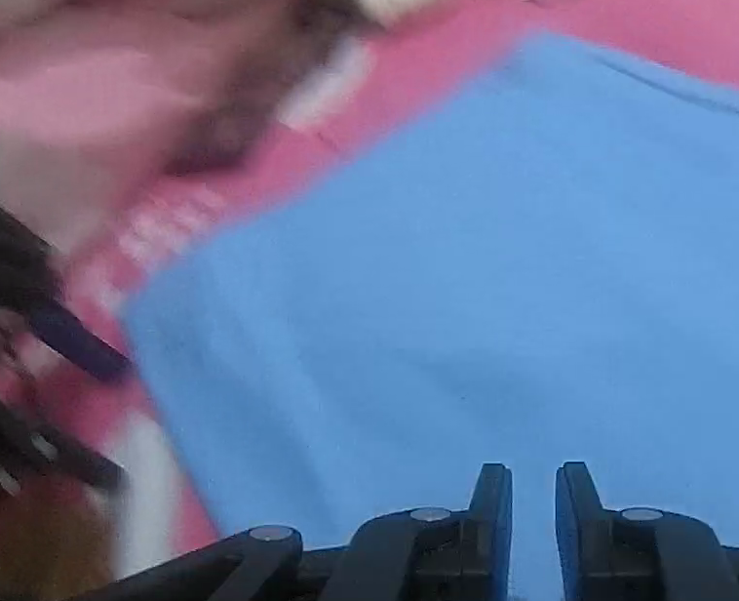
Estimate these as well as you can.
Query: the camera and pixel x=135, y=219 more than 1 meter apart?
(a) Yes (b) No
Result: (b) No
